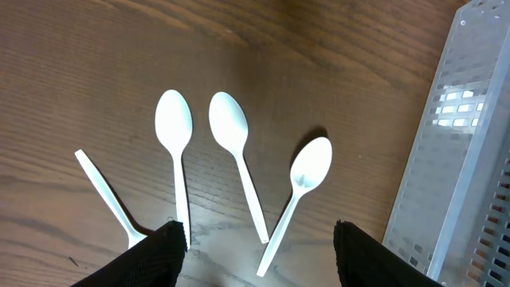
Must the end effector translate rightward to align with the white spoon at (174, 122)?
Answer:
No.
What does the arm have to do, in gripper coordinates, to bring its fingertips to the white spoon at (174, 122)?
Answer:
3.3 inches to the left / 1.0 inches down / 6.9 inches forward.
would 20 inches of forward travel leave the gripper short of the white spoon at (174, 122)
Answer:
No.
